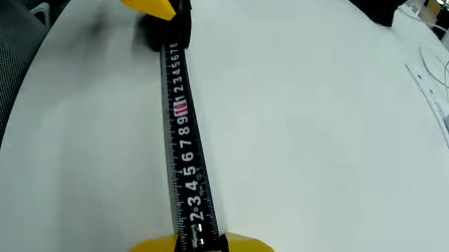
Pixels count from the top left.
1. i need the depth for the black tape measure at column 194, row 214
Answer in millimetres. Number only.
118
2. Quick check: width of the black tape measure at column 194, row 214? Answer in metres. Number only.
0.023
